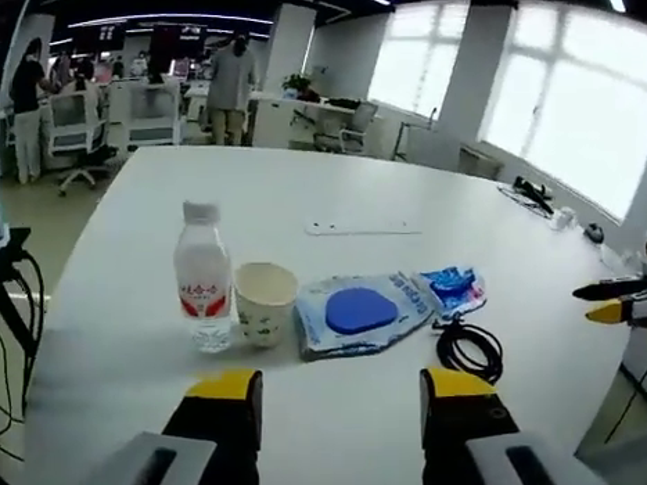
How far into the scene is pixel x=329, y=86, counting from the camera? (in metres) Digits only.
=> 5.54
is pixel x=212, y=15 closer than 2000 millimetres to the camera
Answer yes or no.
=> no
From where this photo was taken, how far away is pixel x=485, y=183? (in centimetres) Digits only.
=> 146
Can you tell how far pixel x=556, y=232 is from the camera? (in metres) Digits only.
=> 1.04
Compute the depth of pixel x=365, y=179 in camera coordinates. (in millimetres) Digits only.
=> 936
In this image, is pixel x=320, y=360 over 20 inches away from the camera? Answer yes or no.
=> no
